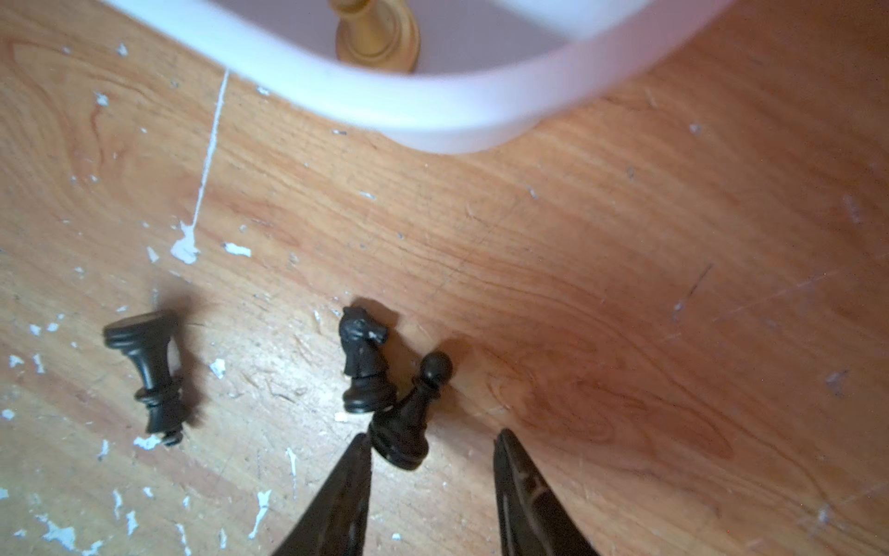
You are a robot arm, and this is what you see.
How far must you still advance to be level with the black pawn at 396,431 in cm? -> 0.5
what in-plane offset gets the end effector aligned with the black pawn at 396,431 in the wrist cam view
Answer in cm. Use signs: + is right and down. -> [-1.3, -0.1]
